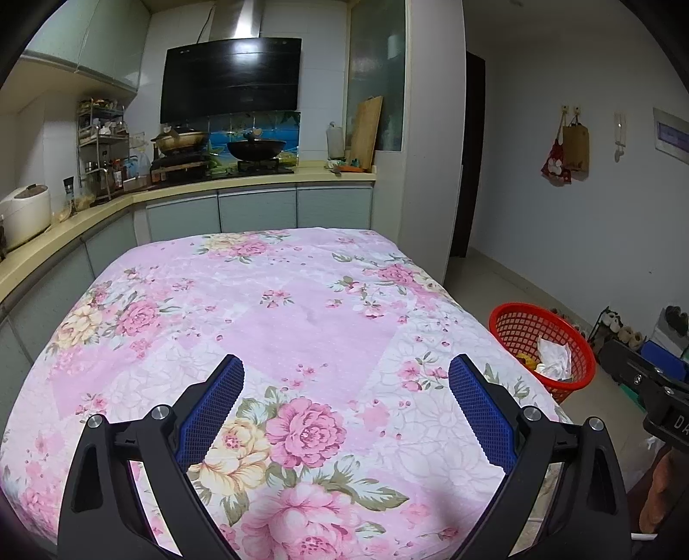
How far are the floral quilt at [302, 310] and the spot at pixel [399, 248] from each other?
approximately 0.881 metres
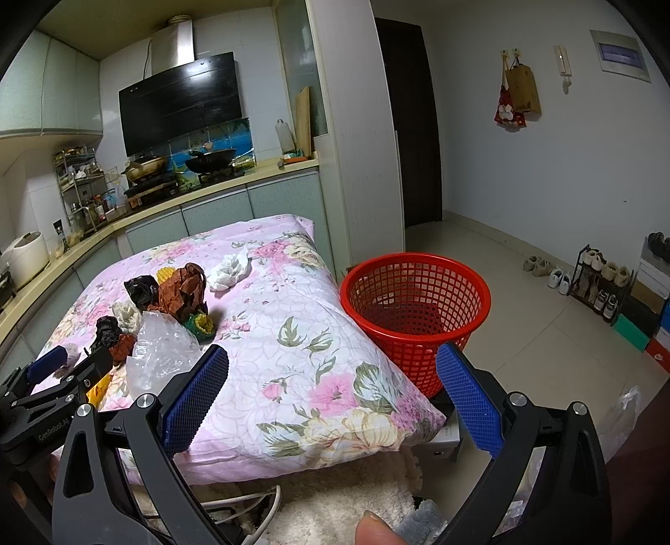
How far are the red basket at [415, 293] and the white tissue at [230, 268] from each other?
approximately 0.308 metres
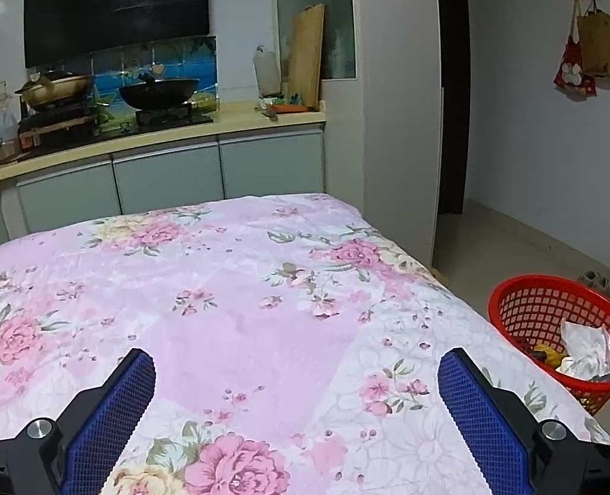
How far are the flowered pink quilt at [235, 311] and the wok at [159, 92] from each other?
approximately 1.110 metres
